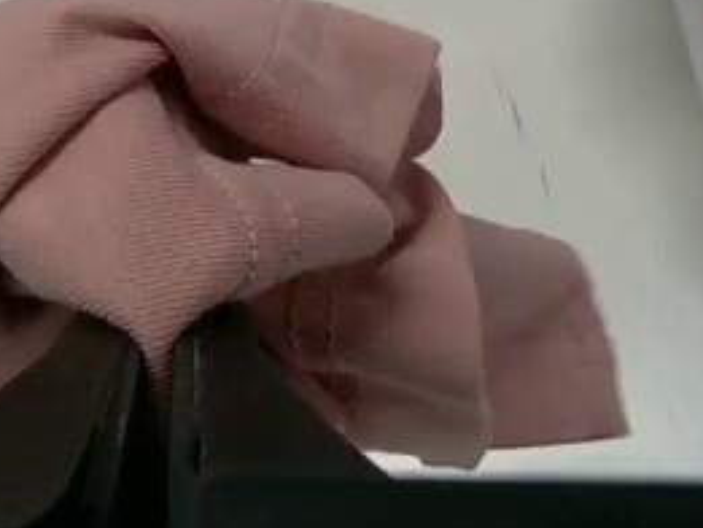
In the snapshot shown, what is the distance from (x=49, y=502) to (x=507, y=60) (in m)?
0.464

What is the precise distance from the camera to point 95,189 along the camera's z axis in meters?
0.117

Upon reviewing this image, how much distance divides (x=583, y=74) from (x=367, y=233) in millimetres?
383

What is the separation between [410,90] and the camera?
15.0 centimetres

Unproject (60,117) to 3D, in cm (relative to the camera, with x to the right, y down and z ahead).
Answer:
(-3.4, -1.7, 12.1)

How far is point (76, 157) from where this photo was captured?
120mm

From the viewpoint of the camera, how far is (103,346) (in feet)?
0.348

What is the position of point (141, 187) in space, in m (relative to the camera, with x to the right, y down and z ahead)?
(-0.024, -0.009, 0.117)

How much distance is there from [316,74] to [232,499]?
11.0 cm

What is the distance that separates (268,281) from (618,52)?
0.411 meters

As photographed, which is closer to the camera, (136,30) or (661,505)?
(661,505)

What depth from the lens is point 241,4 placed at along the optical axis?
135mm

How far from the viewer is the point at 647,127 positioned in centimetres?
48.0

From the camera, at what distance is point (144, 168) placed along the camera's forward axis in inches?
4.65

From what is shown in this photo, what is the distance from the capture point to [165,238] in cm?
11.4

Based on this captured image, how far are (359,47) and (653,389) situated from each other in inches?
12.66

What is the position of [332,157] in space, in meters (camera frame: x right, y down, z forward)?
(-0.003, -0.014, 0.142)

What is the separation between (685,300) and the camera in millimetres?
446
